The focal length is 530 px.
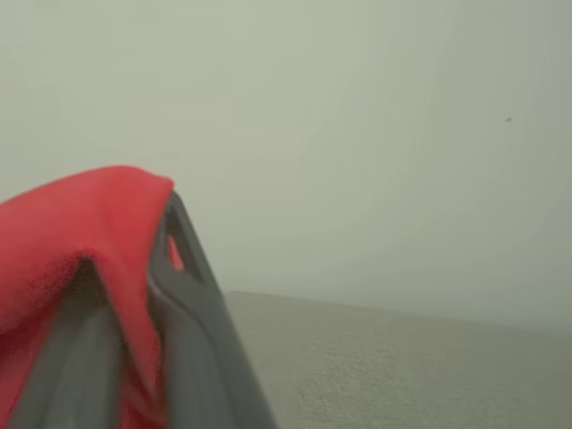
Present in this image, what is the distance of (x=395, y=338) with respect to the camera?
0.55m

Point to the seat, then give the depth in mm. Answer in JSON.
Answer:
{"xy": [494, 407], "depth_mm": 481}

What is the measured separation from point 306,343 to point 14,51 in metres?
0.45

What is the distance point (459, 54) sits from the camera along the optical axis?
62.9 cm

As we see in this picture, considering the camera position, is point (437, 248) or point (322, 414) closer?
point (322, 414)

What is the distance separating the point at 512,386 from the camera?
0.52 metres

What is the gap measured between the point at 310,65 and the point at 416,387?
0.35 m

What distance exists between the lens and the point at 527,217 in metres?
0.73

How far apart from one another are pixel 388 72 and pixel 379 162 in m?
0.11

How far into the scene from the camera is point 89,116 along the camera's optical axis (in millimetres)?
580

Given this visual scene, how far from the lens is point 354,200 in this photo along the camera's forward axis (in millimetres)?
682

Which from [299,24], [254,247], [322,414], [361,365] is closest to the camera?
[322,414]

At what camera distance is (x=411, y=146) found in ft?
2.18

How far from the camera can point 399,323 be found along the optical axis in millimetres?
576

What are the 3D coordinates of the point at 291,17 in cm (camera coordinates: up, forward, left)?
(21.9, 58.0, -0.5)

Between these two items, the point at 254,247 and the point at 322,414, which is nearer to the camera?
the point at 322,414

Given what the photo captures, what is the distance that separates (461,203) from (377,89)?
0.611 feet

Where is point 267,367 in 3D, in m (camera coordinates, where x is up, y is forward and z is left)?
(-0.129, 0.450, 0.017)
